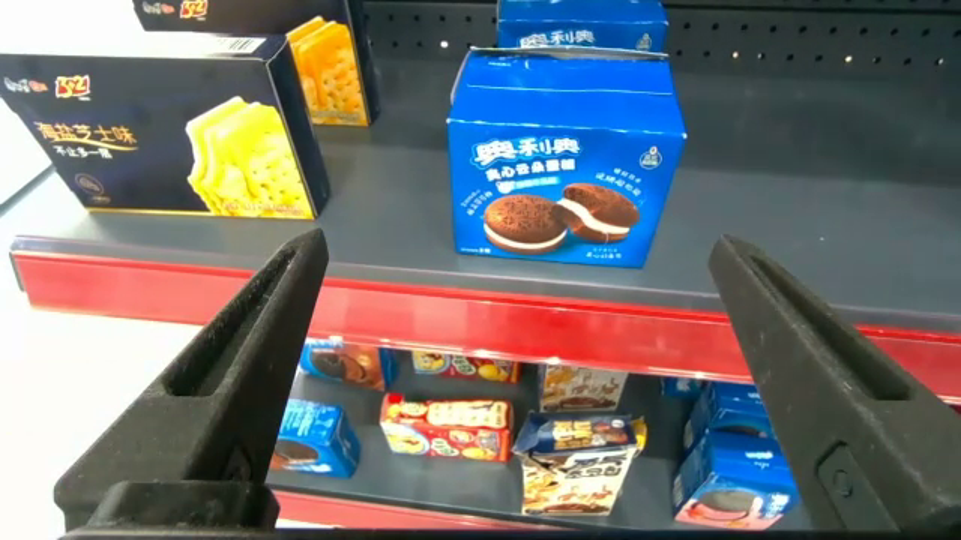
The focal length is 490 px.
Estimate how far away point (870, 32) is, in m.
0.354
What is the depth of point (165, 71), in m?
0.232
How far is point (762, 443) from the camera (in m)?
0.473
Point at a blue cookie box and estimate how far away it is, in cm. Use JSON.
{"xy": [538, 23], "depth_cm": 26.2}
